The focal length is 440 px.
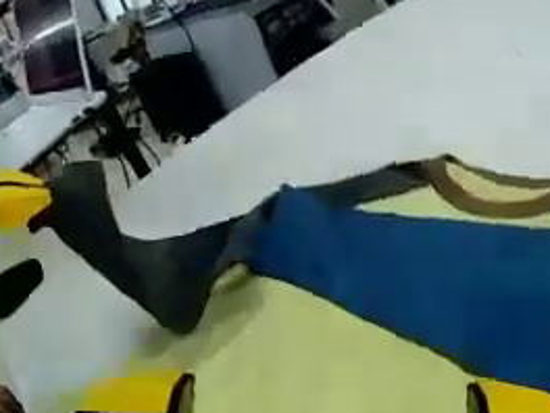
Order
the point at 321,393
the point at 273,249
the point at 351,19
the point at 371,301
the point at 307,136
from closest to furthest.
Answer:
1. the point at 321,393
2. the point at 371,301
3. the point at 273,249
4. the point at 307,136
5. the point at 351,19

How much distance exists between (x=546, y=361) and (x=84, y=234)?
304mm

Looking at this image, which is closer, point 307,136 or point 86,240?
point 86,240

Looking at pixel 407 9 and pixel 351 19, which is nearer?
pixel 407 9

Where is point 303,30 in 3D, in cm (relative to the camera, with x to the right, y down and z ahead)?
(13.9, -94.3, 223.0)

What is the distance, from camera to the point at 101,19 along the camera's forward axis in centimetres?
545.9

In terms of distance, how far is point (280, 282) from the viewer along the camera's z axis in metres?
0.354

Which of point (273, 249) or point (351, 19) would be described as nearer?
point (273, 249)

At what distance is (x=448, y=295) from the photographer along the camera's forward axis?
0.911 feet

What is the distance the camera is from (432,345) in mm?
255

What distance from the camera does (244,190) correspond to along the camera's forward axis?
50.1 cm

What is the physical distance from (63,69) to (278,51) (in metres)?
1.690

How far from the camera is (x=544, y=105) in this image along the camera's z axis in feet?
1.361

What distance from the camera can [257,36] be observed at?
6.889 feet

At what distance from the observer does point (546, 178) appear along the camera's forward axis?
0.329 metres

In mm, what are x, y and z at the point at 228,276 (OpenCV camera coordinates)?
(-42, 62, 385)

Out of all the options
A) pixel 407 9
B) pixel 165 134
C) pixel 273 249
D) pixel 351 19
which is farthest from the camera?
pixel 165 134

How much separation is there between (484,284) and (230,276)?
0.212m

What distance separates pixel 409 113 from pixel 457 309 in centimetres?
30.5

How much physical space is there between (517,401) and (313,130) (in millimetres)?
502

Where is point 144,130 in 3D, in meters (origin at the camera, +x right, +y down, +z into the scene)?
(-1.057, -0.599, 3.412)

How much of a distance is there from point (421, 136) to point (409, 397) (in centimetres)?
30.5

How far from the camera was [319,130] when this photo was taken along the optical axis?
0.558m
